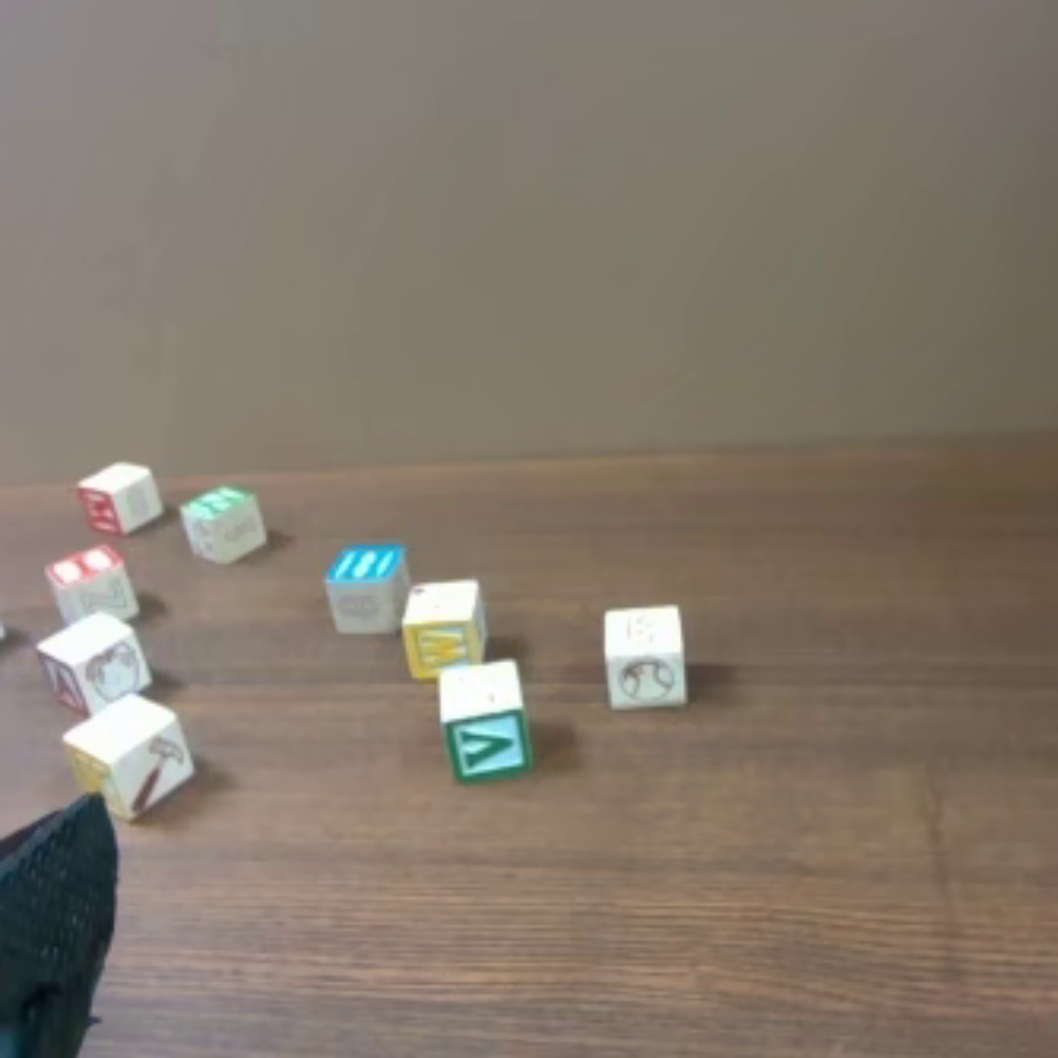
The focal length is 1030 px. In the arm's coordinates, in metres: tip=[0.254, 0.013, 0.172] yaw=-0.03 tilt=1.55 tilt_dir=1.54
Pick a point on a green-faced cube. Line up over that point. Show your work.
Green-faced cube: at (483, 720)
Going straight down, the gripper lands: below the image
Gap right in the image: about -0.061 m
Gap up in the image: about 0.226 m
Image right, in the arm's axes = (cos(yaw), sin(yaw)) = (cos(-0.03), sin(-0.03)) = (1.000, -0.030)
Image up, in the arm's axes = (-sin(yaw), cos(yaw)) = (0.030, 1.000)
Move = gap right * image right + gap up * image up = -0.061 * (1.000, -0.030) + 0.226 * (0.030, 1.000) = (-0.054, 0.228) m
New position = tip + move = (0.254, 0.013) + (-0.054, 0.228) = (0.200, 0.241) m
Length of the move = sqrt((-0.054)^2 + 0.228^2) = 0.234 m
Lined up already (within 0.02 m)? 0.234 >= 0.02, so no
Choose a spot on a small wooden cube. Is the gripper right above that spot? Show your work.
Small wooden cube: at (131, 755)
Going straight down, the gripper lands: below the image
Gap right in the image: about -0.189 m
Gap up in the image: about 0.218 m
Image right, in the arm's axes = (cos(yaw), sin(yaw)) = (cos(-0.03), sin(-0.03)) = (1.000, -0.030)
Image up, in the arm's axes = (-sin(yaw), cos(yaw)) = (0.030, 1.000)
Move = gap right * image right + gap up * image up = -0.189 * (1.000, -0.030) + 0.218 * (0.030, 1.000) = (-0.182, 0.224) m
New position = tip + move = (0.254, 0.013) + (-0.182, 0.224) = (0.072, 0.237) m
Length of the move = sqrt((-0.182)^2 + 0.224^2) = 0.289 m
Lined up (within 0.02 m)? 0.289 >= 0.02, so no
